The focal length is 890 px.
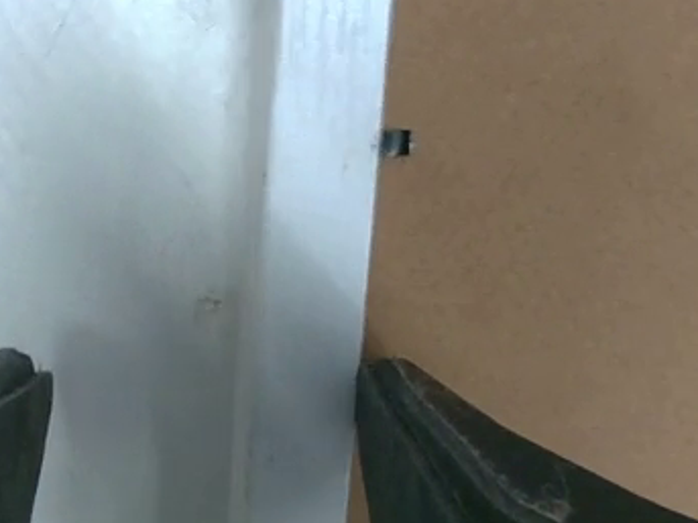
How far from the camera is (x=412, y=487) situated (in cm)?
11.1

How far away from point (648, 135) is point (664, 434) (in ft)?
0.186

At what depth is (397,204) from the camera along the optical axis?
15.1cm

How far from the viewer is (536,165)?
156 mm

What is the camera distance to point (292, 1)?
132 millimetres

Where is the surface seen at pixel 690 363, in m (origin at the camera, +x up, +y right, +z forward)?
(-0.019, 0.062, 0.172)

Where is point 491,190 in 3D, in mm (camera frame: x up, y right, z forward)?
(12, 23, 155)

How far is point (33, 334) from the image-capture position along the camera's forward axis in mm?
156

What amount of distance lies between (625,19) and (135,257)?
9.2 cm

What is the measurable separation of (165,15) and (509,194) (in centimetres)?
6.6

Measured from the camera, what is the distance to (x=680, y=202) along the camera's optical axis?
0.164m

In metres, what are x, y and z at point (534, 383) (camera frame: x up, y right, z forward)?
(-0.022, 0.033, 0.168)

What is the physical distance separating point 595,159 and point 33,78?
0.320ft

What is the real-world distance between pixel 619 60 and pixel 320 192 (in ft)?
0.183

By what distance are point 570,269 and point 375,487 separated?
0.182ft

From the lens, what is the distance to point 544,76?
0.152m

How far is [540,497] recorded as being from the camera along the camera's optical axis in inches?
3.40

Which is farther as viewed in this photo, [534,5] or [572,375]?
[572,375]

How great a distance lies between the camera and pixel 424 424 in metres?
0.108

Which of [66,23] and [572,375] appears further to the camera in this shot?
[572,375]

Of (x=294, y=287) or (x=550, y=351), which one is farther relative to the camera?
(x=550, y=351)
